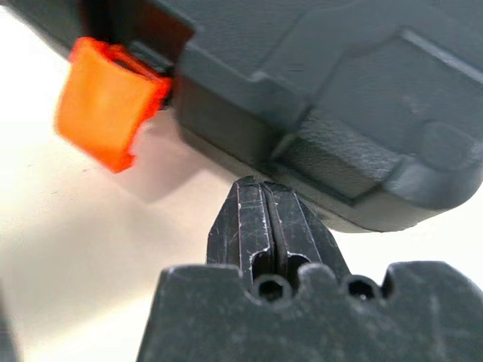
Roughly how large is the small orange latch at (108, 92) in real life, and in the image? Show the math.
Physical span ≈ 3.5 cm
Opposite edges: (80, 147), (128, 55)
Apparent span = √((128 - 80)² + (147 - 55)²) = 104 px
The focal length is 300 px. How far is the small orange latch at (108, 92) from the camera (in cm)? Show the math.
Distance = focal length × physical span / apparent span = 300 × 3.5 / 104 = 10.1 cm
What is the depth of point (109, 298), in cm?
12.0
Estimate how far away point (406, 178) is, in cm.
7.9
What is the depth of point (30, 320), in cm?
11.4
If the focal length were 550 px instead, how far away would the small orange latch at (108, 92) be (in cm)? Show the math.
Distance = focal length × physical span / apparent span = 550 × 3.5 / 104 = 18.5 cm
